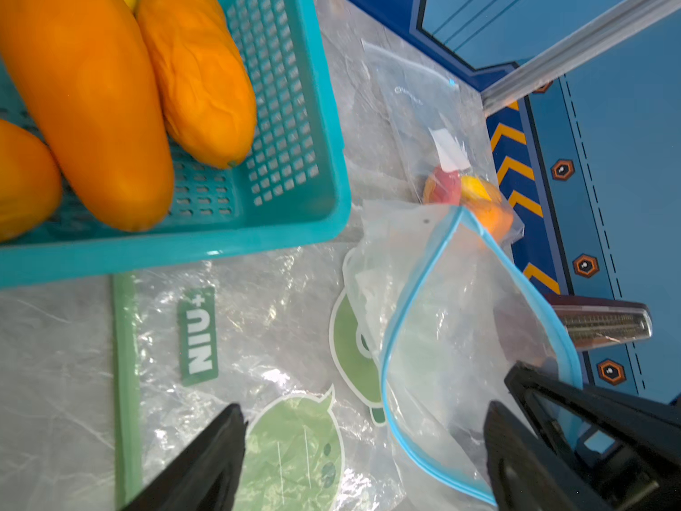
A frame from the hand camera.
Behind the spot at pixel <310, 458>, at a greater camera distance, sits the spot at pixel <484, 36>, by 276mm.
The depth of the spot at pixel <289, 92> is 237mm.
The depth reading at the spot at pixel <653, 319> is 501mm.
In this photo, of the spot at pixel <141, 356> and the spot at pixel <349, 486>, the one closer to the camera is the spot at pixel <141, 356>.
